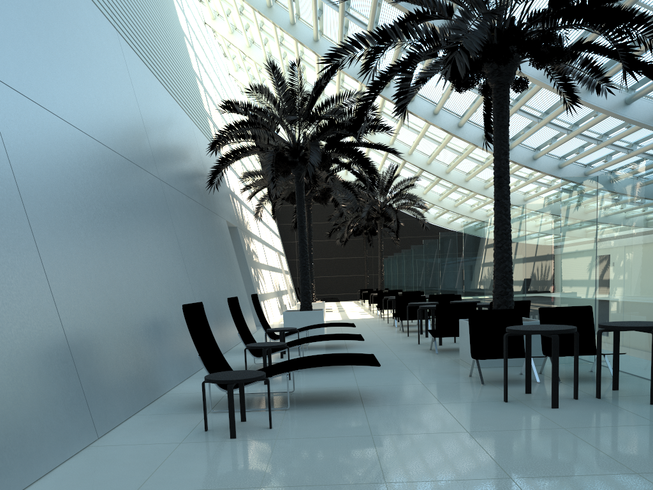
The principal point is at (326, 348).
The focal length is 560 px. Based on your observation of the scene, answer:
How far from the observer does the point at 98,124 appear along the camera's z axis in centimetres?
721

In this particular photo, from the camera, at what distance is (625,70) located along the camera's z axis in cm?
668

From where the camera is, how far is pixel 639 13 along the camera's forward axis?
1043 cm

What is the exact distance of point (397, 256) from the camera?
90.3 feet

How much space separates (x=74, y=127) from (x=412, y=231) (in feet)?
110

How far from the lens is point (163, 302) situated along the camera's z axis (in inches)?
314

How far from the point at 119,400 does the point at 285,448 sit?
213 cm

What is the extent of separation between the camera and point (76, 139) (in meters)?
6.34

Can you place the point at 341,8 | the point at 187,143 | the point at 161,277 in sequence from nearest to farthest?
the point at 161,277 → the point at 187,143 → the point at 341,8

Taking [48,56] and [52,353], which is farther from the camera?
[48,56]

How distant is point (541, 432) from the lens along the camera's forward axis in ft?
15.2

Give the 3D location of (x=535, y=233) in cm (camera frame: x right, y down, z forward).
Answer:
(381, -209, 1015)

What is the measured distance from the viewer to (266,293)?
21136 mm

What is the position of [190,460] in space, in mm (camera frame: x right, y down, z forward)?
(-1041, 863, 4271)

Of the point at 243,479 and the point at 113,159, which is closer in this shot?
the point at 243,479

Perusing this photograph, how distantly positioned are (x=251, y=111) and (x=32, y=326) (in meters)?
9.94

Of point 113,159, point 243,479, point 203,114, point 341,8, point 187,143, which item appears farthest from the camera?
point 203,114

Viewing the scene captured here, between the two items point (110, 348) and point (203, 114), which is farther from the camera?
point (203, 114)

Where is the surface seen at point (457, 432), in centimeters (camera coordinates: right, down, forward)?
(112, 72, 477)

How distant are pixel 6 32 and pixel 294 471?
4.99 metres

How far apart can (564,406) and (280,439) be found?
287cm

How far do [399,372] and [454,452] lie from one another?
375 cm

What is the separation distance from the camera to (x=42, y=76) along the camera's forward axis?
19.2 feet
